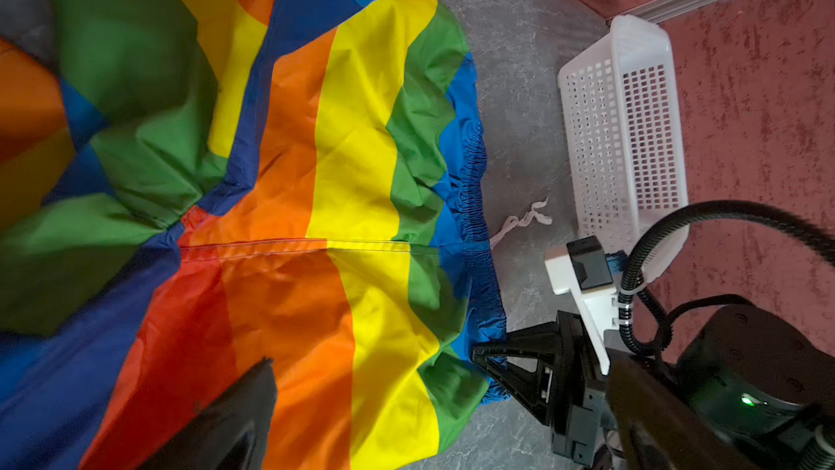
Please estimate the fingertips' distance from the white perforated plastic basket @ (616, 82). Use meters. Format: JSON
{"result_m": 0.447}
